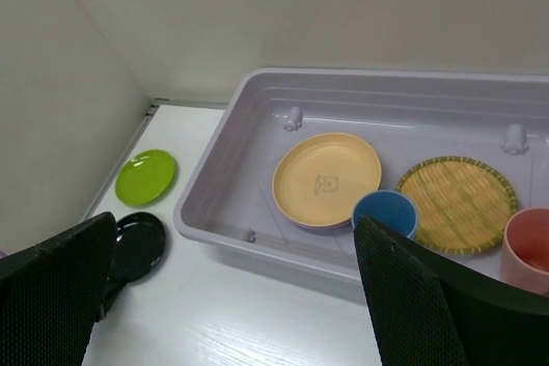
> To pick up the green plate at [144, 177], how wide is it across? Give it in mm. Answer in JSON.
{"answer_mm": 148}
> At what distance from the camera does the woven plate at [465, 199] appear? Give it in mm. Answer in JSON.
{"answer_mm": 654}
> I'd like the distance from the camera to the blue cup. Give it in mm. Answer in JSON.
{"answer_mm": 592}
